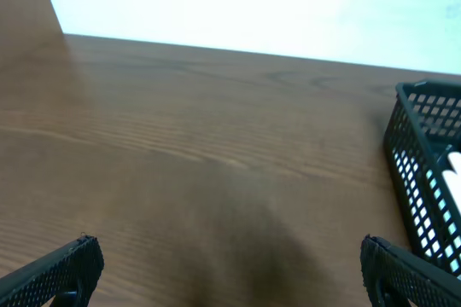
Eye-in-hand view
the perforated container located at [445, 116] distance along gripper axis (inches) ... 11.2
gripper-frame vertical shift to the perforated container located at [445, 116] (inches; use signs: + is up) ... -1.8
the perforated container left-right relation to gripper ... right
